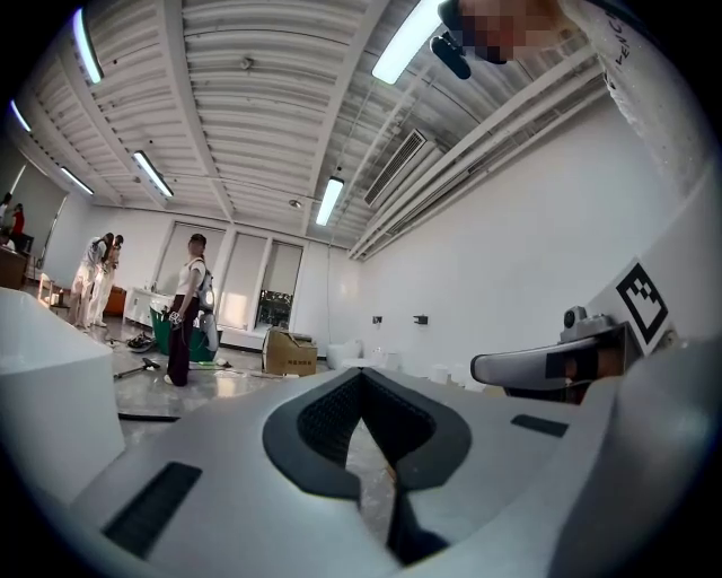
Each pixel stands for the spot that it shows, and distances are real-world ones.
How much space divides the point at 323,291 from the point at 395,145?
10.294 feet

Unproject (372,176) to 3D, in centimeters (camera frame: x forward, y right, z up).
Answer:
(215.3, 19.8, 154.1)

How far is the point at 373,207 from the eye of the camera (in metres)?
2.587

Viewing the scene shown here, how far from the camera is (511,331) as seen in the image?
108.1 centimetres

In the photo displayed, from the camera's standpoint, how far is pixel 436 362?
5.648ft

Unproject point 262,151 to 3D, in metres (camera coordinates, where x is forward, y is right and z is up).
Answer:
(1.768, -1.309, 1.822)

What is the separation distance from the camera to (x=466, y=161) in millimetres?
1375

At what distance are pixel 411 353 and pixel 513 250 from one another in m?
1.676

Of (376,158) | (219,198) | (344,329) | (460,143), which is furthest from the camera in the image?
(344,329)

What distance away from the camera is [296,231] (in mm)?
3735

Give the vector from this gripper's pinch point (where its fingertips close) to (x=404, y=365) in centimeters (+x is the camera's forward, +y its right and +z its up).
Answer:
(207.1, 62.2, -104.5)

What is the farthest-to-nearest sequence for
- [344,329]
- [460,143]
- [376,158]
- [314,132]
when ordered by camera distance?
[344,329] → [376,158] → [314,132] → [460,143]

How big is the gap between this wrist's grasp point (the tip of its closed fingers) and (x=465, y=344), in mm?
1771

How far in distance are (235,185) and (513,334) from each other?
14.102ft

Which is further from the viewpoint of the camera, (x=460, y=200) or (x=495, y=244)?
(x=460, y=200)

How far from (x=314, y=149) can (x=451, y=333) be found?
8.950 feet

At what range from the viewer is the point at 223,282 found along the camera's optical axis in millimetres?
3214

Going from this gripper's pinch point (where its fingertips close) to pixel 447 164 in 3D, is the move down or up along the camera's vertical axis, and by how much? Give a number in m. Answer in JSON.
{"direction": "up", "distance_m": 1.351}

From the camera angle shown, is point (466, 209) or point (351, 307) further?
point (351, 307)

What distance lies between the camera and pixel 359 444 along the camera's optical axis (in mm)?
1040

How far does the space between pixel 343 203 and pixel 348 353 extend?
2784 mm

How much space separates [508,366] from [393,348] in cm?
258.8

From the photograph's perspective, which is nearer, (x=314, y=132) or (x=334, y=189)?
(x=314, y=132)

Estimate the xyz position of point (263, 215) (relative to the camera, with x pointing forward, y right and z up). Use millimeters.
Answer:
(3333, -2116, 1574)

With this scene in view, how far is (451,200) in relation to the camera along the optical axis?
6.111ft

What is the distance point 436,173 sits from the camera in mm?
1610

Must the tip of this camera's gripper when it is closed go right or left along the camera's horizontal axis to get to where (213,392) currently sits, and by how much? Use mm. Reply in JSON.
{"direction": "left", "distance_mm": 1503}
